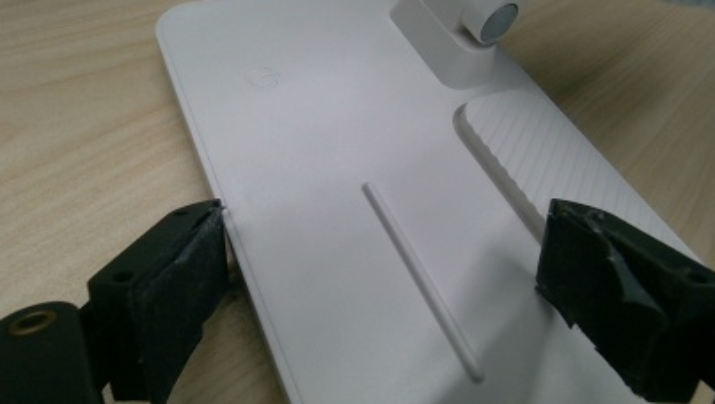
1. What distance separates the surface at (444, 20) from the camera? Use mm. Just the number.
133
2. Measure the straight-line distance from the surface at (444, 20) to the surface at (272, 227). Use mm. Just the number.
96
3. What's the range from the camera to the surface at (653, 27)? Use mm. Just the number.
232
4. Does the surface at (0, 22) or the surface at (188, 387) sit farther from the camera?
surface at (0, 22)
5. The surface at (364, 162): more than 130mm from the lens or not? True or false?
False.
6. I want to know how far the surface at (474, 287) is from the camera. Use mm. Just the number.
91
